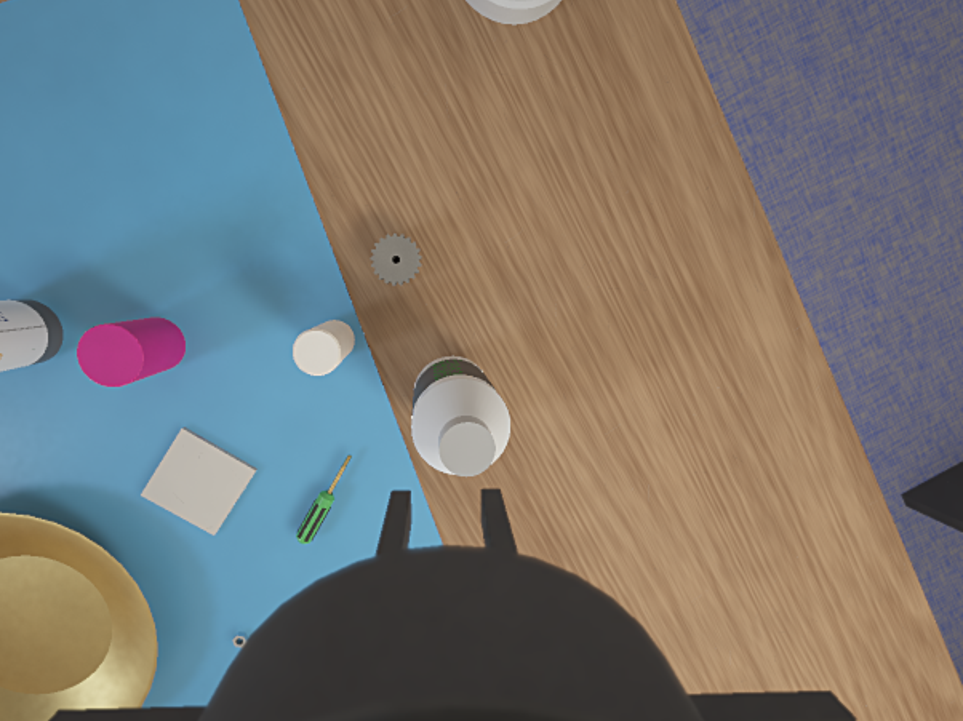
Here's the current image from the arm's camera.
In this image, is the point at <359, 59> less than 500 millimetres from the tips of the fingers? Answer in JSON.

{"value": true}

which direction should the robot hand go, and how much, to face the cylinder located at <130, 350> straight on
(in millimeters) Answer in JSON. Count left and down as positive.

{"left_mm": 196, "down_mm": -29}

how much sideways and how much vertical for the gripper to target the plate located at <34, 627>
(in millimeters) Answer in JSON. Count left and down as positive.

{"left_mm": 322, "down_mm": 197}

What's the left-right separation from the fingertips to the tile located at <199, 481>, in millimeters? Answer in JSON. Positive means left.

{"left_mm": 188}

